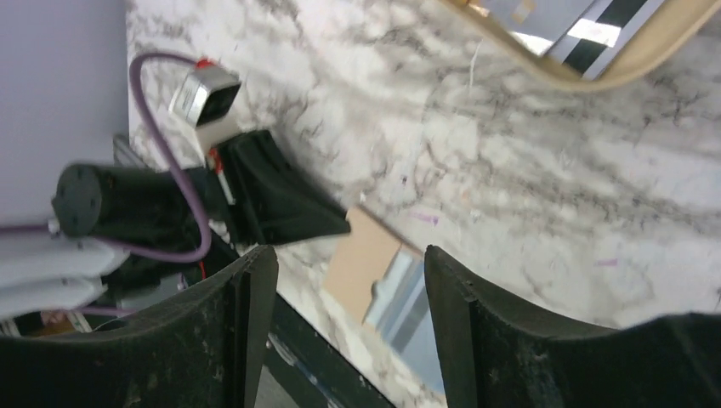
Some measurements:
distance point (384,168) and point (228,330)
Report lengths in inches. Number only.
8.7
what is distance of point (434,49) to the camera
Report lengths in inches. Number only.
9.9
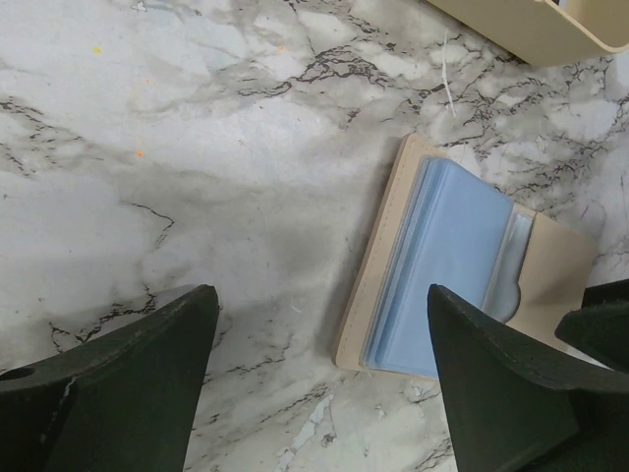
distance point (178,206) and point (138,54)
Report lengths in inches. Number only.
1.9
what is distance of point (138,54) to the camera
Report lengths in inches. Number only.
5.4
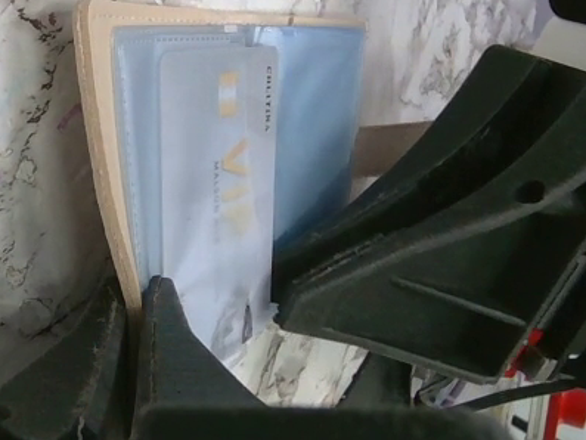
distance point (422,298) and point (179,198)
Report lengths in inches. Number only.
3.7
what is distance of point (47,81) to the camera
Report lengths in inches. Number only.
4.7
